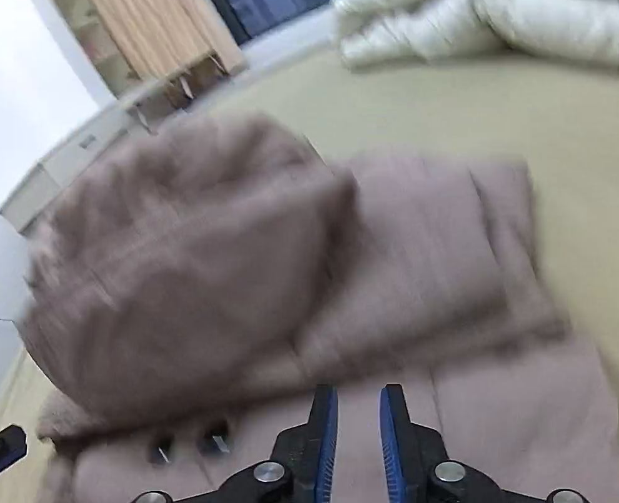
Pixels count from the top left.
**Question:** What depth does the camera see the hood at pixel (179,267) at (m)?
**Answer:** It's about 0.224 metres away.

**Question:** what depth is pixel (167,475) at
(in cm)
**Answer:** The depth is 21.7 centimetres.

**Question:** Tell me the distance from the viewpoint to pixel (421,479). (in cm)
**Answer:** Close to 7.1 centimetres.

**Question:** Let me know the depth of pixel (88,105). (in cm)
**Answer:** 229.3 centimetres, roughly.

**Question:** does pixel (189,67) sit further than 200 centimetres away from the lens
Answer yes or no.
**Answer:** Yes.

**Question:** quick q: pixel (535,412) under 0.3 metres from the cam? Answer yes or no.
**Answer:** Yes.

